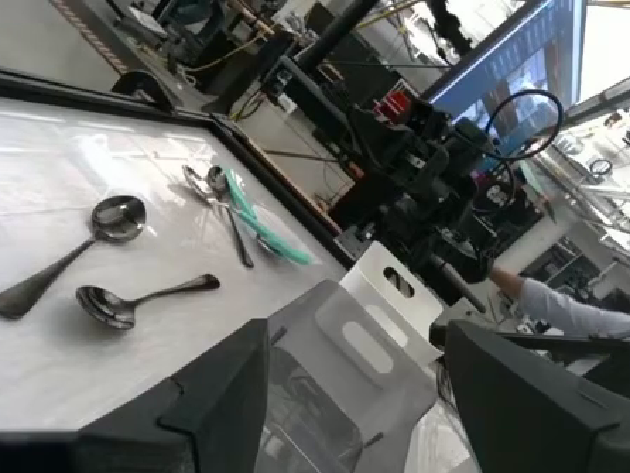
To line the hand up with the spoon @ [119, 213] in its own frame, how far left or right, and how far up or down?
left by 17.3 cm, down by 3.7 cm
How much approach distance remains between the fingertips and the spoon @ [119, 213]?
26.2 cm
